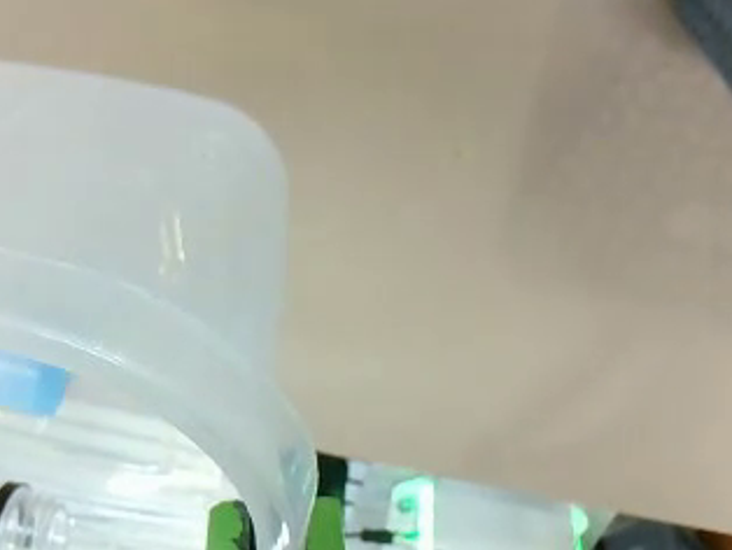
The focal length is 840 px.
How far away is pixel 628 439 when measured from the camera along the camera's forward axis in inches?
19.95

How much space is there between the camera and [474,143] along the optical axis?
0.396 metres

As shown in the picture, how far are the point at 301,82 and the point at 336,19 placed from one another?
0.034 m

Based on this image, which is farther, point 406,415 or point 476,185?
point 406,415

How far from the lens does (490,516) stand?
66.2 centimetres

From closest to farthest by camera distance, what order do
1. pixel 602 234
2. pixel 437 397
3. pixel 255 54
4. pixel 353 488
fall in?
pixel 255 54 < pixel 602 234 < pixel 437 397 < pixel 353 488

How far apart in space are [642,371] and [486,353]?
0.095m

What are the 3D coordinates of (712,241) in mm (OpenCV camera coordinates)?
(184, -21, 424)

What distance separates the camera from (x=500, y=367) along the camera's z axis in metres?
0.476

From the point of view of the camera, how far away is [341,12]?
361 mm

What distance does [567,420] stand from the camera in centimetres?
49.8

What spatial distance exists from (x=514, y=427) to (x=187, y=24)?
299 millimetres

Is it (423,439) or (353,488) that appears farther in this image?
(353,488)

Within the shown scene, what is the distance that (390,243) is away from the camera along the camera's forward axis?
1.409 feet

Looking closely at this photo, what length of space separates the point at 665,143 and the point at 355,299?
0.591ft

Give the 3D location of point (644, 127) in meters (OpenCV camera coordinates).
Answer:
(0.135, -0.073, 0.390)

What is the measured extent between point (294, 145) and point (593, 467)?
0.284 m

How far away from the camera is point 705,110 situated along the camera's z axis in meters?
0.384

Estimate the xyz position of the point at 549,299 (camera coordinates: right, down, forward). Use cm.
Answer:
(9.8, 1.2, 44.8)

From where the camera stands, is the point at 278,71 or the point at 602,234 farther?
the point at 602,234

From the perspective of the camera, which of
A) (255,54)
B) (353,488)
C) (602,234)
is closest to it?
(255,54)

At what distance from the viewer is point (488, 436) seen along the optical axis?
0.508 meters

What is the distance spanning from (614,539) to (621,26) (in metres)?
1.671
